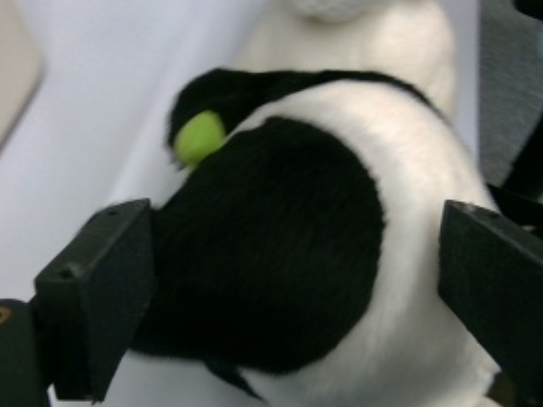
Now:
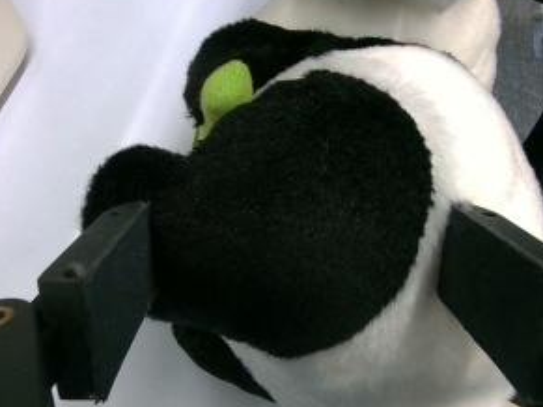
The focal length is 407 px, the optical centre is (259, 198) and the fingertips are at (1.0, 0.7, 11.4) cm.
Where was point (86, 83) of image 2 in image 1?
[96, 101]
